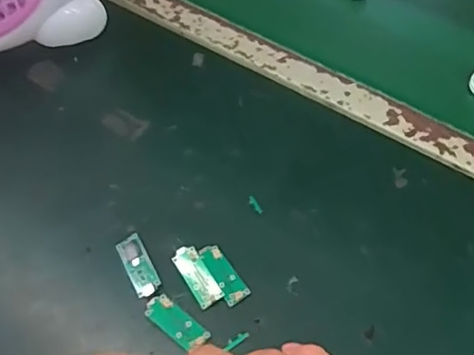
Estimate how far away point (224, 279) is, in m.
0.42
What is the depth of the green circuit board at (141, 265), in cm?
42.4
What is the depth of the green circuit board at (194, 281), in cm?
42.4
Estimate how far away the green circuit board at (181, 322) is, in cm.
39.8
